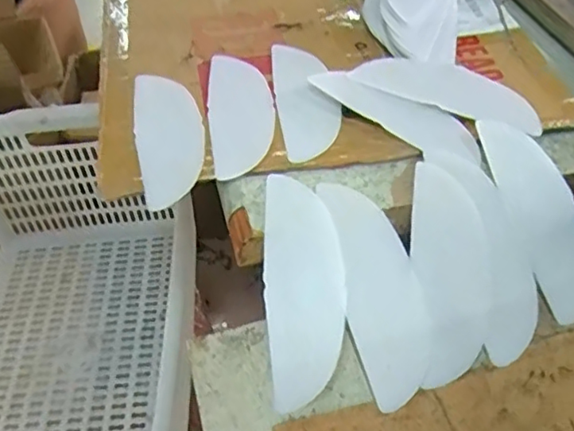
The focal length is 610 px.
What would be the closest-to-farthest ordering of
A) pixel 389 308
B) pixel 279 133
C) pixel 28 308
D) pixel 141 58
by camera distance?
pixel 389 308
pixel 279 133
pixel 141 58
pixel 28 308

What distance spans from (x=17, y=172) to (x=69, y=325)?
26.6 cm

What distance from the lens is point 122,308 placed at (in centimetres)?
97.7

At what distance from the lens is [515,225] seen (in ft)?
1.791

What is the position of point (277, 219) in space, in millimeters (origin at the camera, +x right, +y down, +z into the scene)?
(-8, 4, 531)

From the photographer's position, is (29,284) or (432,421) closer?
(432,421)

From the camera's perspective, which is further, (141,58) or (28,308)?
(28,308)

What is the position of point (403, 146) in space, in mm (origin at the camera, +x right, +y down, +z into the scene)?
(112, -66, 589)

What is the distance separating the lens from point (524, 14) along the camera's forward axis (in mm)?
749

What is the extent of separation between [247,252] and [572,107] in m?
0.374

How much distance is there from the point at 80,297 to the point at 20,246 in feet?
0.571

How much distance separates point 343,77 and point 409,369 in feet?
1.042

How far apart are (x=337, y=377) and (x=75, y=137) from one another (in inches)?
29.33

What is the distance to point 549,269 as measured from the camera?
0.530 meters

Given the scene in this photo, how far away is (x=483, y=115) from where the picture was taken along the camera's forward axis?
60.0 cm

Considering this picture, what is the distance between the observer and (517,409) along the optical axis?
46.7 centimetres

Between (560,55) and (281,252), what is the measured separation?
423 millimetres

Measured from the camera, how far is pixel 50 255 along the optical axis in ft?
3.495

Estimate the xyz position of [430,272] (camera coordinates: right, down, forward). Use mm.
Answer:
(123, 49, 524)

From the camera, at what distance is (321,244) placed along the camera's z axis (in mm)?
524

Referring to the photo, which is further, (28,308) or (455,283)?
(28,308)

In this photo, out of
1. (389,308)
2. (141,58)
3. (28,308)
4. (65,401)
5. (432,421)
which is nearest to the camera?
(432,421)

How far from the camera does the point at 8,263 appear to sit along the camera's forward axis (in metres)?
1.053
